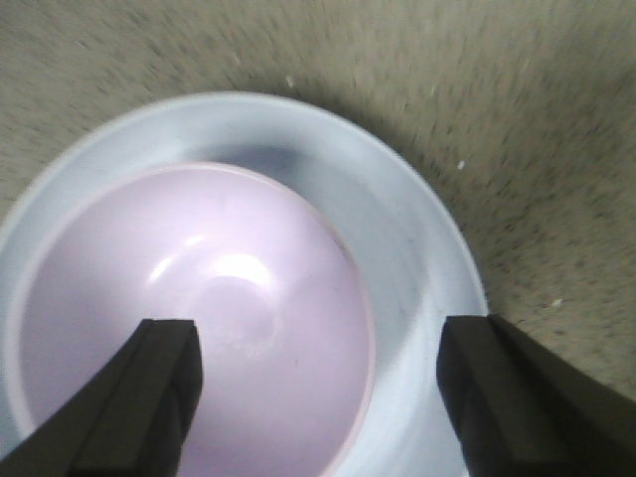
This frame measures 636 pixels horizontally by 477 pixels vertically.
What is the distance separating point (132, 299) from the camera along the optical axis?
224mm

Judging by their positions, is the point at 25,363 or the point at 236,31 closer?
the point at 25,363

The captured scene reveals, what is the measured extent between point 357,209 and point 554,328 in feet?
0.360

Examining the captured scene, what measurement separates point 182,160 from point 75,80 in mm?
89

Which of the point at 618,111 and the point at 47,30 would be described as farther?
the point at 47,30

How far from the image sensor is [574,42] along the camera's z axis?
0.869ft

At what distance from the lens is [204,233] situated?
0.231 meters

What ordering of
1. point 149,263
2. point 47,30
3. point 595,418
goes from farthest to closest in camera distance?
point 47,30, point 149,263, point 595,418

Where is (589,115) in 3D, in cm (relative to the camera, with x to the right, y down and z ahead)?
(13.9, -5.5, 25.7)

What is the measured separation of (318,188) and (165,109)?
82mm

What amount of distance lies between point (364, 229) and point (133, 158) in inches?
4.59

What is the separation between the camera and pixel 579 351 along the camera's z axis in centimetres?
23.6

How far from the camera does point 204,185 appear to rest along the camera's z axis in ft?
0.701

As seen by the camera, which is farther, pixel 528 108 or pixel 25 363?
pixel 528 108

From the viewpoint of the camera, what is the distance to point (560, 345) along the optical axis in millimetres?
237

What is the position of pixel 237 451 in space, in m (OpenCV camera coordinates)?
(-0.034, 0.095, 0.207)

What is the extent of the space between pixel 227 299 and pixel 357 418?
8.4cm

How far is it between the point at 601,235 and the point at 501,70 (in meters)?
0.098

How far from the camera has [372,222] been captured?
236 millimetres

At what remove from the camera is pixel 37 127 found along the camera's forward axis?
0.272m

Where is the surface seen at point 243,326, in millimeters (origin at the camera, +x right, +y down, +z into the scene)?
(-35, 49, 232)

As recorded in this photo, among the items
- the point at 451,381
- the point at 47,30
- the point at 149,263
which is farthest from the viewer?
the point at 47,30

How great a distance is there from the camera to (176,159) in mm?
243
